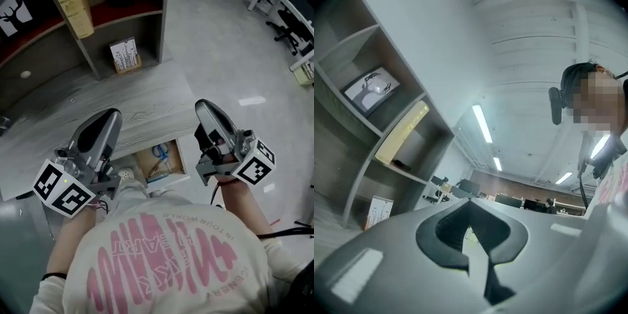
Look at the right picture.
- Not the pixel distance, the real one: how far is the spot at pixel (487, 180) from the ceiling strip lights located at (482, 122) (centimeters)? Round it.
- 389 cm
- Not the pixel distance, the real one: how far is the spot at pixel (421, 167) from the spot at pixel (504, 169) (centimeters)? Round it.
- 486 cm
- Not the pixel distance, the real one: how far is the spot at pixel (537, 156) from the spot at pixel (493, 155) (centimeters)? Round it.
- 166 cm
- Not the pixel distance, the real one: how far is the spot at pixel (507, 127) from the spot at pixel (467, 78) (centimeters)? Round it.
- 200 cm
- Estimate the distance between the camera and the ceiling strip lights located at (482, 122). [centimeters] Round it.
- 198 cm
